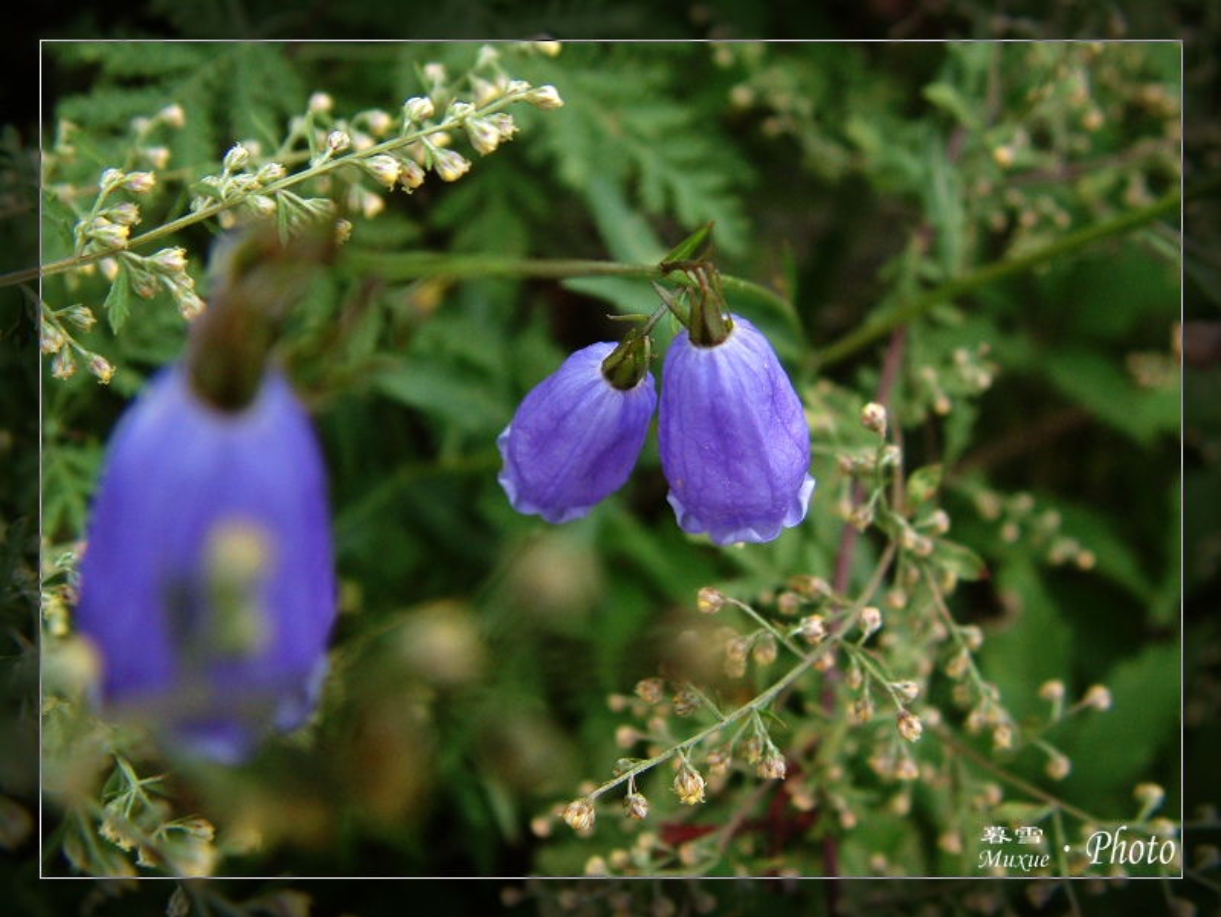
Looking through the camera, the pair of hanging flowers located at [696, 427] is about 0.19 metres away.
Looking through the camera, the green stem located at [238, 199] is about 0.20 metres away.
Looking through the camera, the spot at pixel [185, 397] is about 0.16 metres away.
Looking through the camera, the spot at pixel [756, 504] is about 0.20 metres away.
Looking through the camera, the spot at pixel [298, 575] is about 0.16 metres away.
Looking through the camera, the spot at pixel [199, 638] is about 0.15 metres away.
